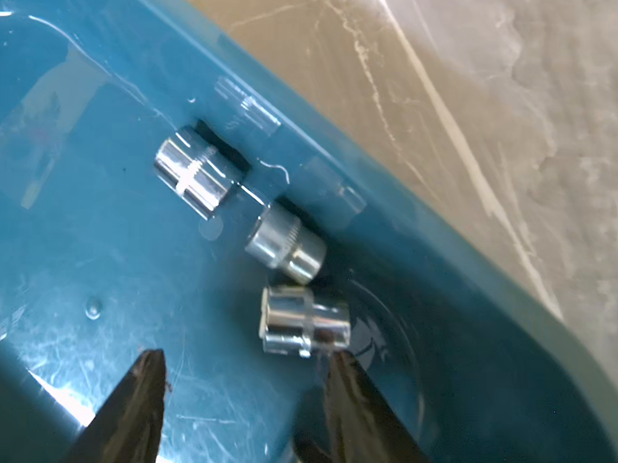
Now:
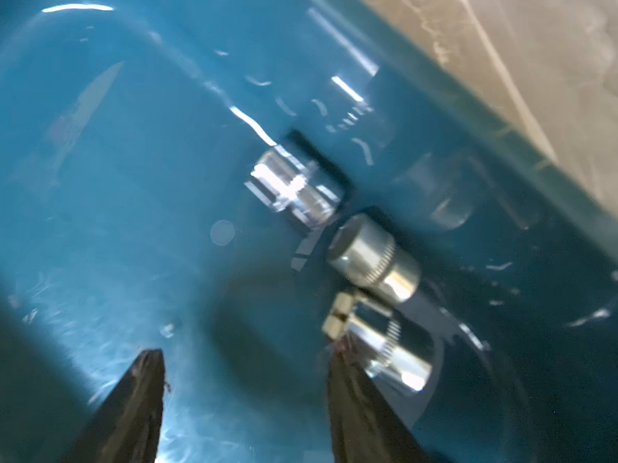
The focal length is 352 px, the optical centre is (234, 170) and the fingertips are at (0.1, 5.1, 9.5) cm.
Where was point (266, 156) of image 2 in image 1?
[164, 144]
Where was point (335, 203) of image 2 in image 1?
[233, 185]
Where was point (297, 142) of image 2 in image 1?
[197, 130]
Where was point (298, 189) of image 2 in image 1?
[195, 173]
